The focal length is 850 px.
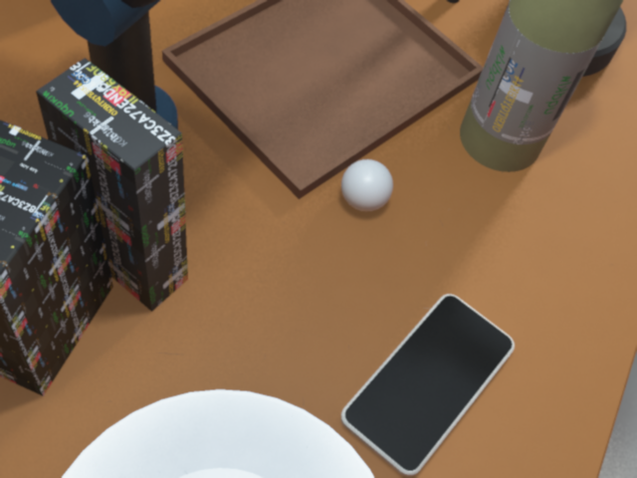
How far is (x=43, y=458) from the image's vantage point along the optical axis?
58.3 cm

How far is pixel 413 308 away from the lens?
67.6 cm

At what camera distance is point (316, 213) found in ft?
2.34

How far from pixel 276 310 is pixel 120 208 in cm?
16.5

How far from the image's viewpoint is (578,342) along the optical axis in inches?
26.62

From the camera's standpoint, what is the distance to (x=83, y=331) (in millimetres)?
630

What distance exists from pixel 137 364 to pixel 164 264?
7.9 centimetres

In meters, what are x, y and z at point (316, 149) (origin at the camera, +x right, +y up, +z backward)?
(-0.002, 0.078, -0.743)

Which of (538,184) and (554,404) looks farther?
(538,184)

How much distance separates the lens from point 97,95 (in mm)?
518

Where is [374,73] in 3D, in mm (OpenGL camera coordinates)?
(53, 155, -798)

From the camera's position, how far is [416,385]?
0.63m

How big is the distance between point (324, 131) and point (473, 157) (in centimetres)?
13.5

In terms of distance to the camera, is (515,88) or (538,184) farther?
(538,184)

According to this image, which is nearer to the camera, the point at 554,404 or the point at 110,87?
the point at 110,87

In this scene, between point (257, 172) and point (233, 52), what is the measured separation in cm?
13.7

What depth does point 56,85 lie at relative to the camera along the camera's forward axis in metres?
0.52
